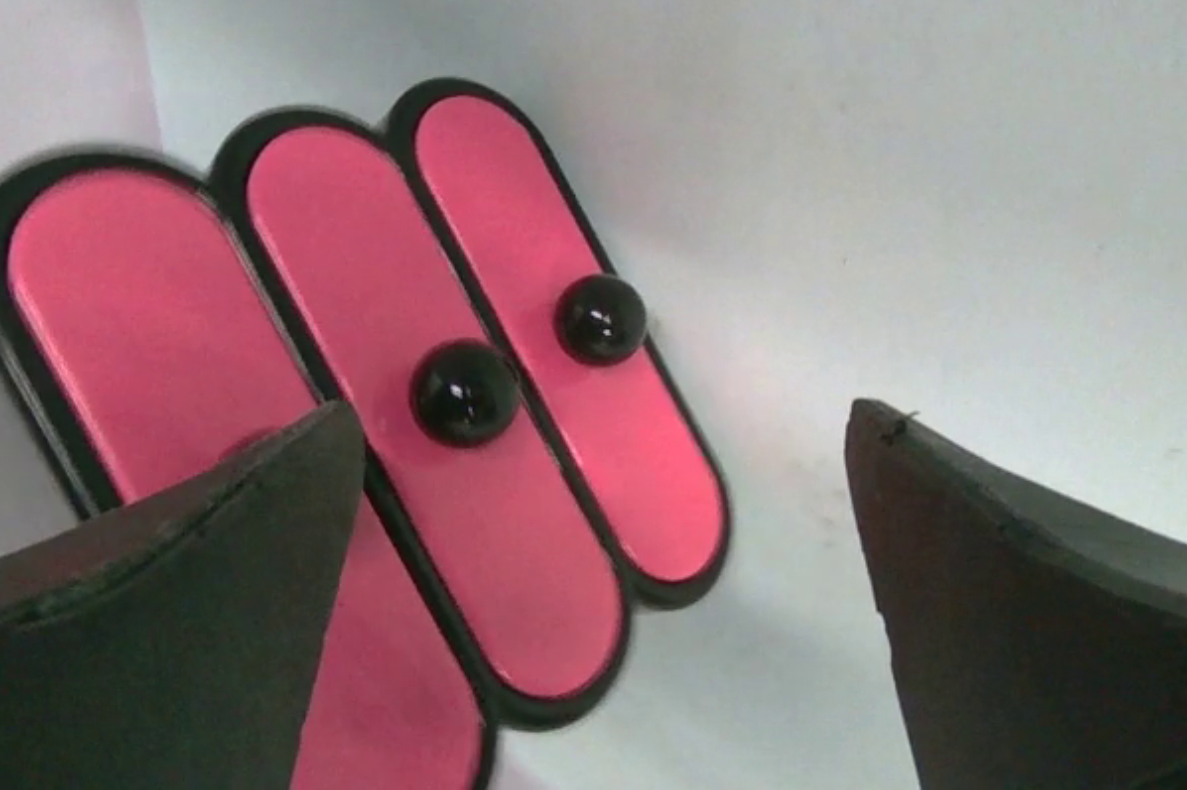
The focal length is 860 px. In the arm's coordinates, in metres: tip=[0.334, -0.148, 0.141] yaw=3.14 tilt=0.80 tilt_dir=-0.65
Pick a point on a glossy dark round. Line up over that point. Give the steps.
Glossy dark round: pixel (598, 312)
Going straight down, the gripper lands at: (896, 230)
Gap right in the image ~ -0.077 m
Gap up in the image ~ -0.033 m
Image right, in the arm's axes = (cos(yaw), sin(yaw)) = (cos(3.14), sin(3.14)) = (-1.000, 0.002)
Image up, in the arm's axes = (-sin(yaw), cos(yaw)) = (-0.002, -1.000)
Move = gap right * image right + gap up * image up = -0.077 * (-1.000, 0.002) + (-0.033) * (-0.002, -1.000) = (0.077, 0.033) m
New position = tip + move = (0.334, -0.148) + (0.077, 0.033) = (0.411, -0.115) m
Length of the move = sqrt(0.077**2 + 0.033**2) = 0.084 m
Lined up before the move (within 0.02 m)? 0.084 >= 0.02, so no
